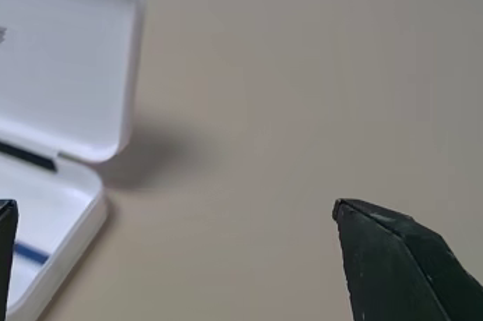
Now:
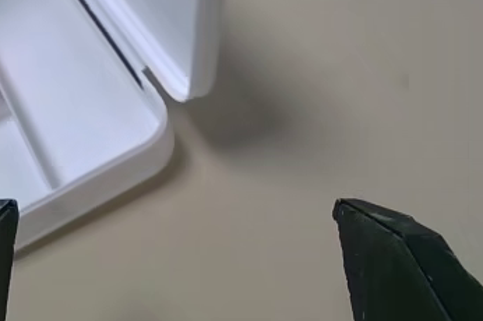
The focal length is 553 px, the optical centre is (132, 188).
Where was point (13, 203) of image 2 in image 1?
on the gripper
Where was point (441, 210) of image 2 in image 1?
out of view
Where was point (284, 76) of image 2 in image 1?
out of view
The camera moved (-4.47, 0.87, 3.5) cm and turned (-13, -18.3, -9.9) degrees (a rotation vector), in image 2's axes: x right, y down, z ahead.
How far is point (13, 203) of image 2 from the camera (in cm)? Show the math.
Match in image 1: it moves with the camera, so can't triangulate
Depth by eye ≈ 11.8 cm
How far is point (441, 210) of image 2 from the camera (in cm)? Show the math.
Match in image 1: out of view, so can't triangulate
Depth by eye ≈ 16.5 cm
